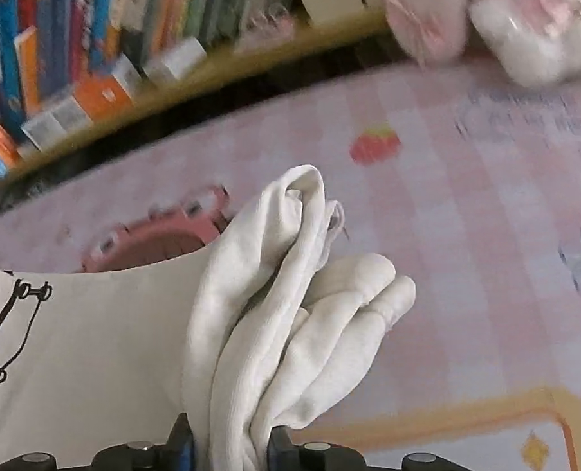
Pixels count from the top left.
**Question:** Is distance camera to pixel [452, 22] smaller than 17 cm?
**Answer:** No.

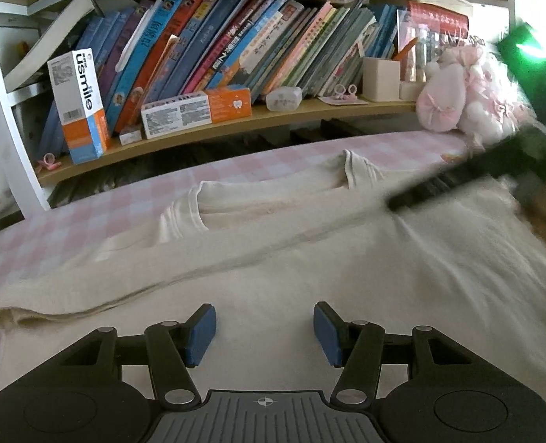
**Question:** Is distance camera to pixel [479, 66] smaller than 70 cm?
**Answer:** Yes.

